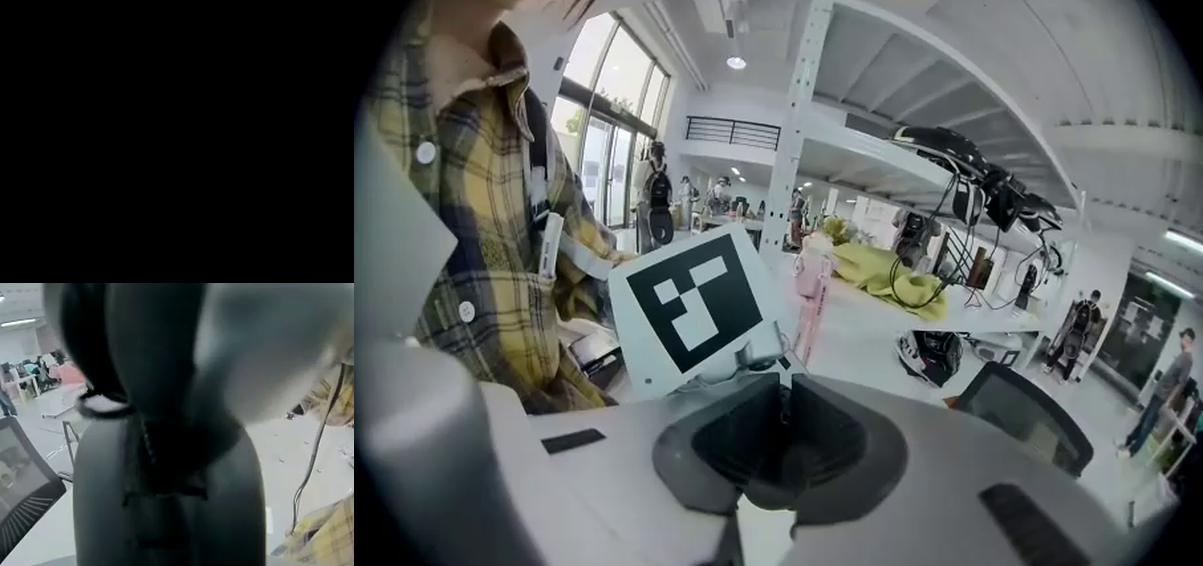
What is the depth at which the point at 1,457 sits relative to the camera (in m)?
0.475

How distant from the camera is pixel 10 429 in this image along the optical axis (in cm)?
53.7

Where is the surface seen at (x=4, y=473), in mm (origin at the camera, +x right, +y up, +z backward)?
(-675, -153, -464)

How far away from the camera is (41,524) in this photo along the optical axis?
348 millimetres

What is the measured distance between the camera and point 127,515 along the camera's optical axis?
49 mm

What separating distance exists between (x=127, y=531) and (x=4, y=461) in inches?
31.29

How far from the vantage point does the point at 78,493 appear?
53 mm

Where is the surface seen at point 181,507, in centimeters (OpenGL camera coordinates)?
(0.2, -2.6, -5.1)

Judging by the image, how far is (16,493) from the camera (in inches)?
18.96

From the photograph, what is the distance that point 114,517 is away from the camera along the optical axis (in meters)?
0.048

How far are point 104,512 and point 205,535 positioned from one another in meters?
0.034

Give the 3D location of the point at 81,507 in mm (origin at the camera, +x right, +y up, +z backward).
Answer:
(-34, -28, -51)

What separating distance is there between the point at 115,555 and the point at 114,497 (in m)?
0.020

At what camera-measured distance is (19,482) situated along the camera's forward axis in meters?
0.504

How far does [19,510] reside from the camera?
0.463 metres

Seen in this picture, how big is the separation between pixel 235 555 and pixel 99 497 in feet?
0.163
